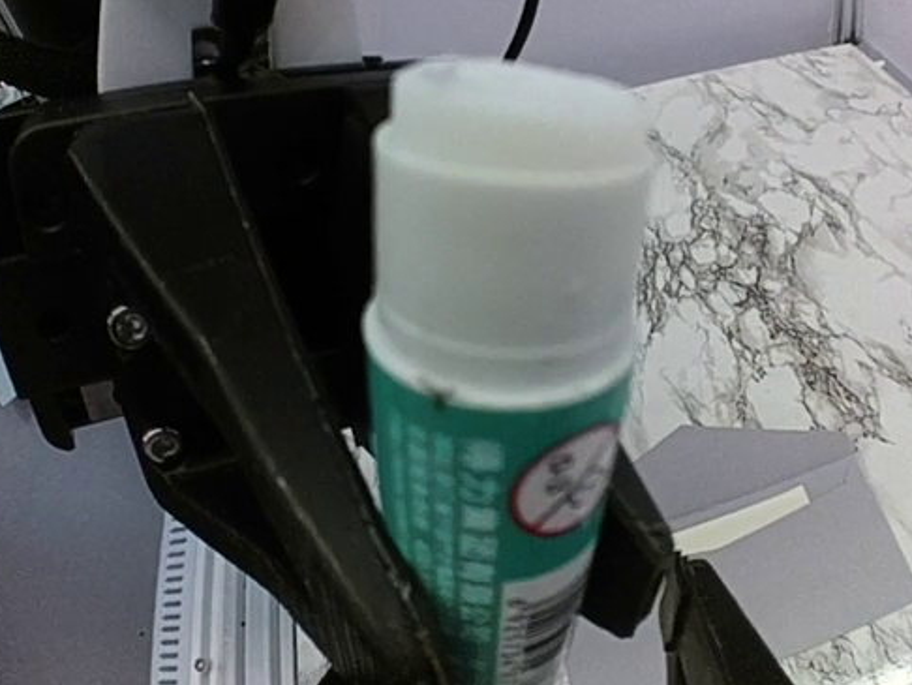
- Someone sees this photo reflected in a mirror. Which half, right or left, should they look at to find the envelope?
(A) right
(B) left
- (B)
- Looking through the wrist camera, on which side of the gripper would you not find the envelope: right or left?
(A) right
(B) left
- (B)
